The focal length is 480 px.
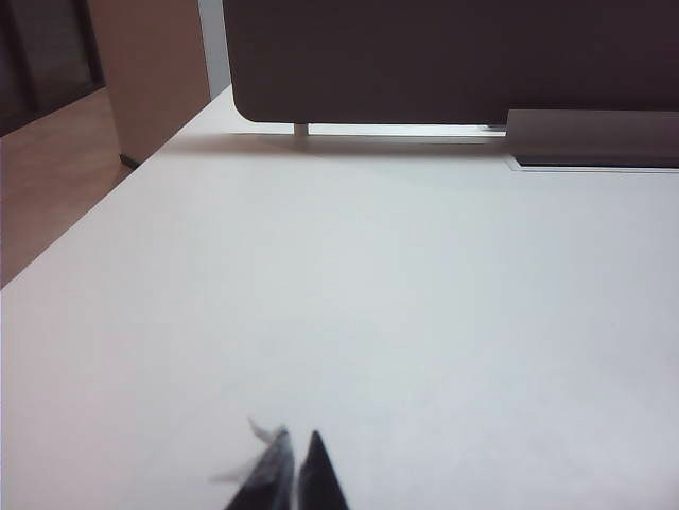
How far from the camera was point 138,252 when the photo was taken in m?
0.44

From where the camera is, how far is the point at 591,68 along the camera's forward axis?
0.66 meters

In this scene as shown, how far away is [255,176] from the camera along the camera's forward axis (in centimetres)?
59.9

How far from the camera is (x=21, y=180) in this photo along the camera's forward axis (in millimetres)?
2310

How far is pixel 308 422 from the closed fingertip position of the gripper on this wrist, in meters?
0.19

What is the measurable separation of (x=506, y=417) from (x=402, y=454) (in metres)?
0.07

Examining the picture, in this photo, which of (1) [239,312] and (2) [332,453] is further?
(1) [239,312]

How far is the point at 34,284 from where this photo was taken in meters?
0.39

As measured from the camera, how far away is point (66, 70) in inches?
131.14

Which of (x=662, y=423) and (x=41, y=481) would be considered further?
(x=662, y=423)

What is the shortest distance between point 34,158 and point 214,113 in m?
2.24

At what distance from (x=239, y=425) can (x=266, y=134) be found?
557mm

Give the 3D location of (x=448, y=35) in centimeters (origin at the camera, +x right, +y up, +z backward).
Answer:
(13.2, 29.2, -64.1)

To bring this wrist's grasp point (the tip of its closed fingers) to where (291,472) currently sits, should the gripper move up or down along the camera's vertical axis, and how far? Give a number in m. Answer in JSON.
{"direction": "down", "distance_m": 0.073}

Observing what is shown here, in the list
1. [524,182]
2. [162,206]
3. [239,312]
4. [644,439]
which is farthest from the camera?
[524,182]

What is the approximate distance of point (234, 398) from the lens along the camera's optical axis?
291mm

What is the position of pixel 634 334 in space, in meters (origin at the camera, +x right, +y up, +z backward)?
(0.206, -0.056, -0.349)

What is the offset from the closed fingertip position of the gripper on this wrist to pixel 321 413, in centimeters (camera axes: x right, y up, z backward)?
(-0.6, -5.4, -18.7)

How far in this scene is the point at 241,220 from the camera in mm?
494

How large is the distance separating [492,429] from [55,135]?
3.28 metres

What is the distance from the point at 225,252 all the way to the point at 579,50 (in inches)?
21.40

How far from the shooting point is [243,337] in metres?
0.34

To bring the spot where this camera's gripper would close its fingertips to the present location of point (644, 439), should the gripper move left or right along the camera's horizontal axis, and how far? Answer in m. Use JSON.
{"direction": "right", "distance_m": 0.174}

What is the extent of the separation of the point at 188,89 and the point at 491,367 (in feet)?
5.91

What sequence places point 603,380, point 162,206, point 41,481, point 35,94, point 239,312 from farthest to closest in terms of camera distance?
point 35,94 > point 162,206 > point 239,312 > point 603,380 > point 41,481

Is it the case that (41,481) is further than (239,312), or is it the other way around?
(239,312)

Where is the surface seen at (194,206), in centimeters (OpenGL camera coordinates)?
(-16.6, 5.3, -52.0)
